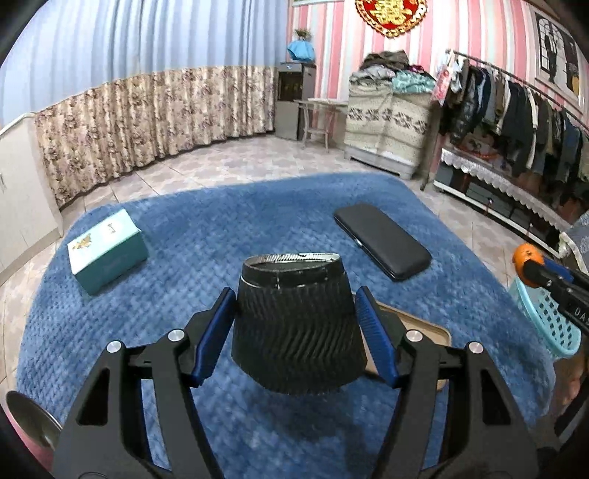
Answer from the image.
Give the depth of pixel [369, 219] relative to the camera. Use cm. 32.5
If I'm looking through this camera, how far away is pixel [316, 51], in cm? 211.5
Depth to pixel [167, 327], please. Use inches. 7.3
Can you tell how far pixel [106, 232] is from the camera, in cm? 21.6
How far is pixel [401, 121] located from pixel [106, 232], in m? 2.054
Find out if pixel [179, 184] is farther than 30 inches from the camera Yes.
